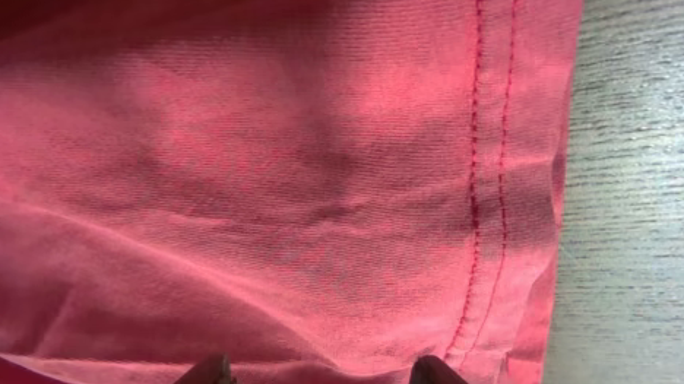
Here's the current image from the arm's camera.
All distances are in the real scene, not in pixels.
The distance of the spot at (329,333) from the spot at (592,162) is about 8.3 centimeters.
The spot at (329,333) is at a depth of 13.7 centimeters.
The spot at (224,246) is at a depth of 12.3 centimeters.
The spot at (655,167) appears at a camera distance of 11.7 centimeters.
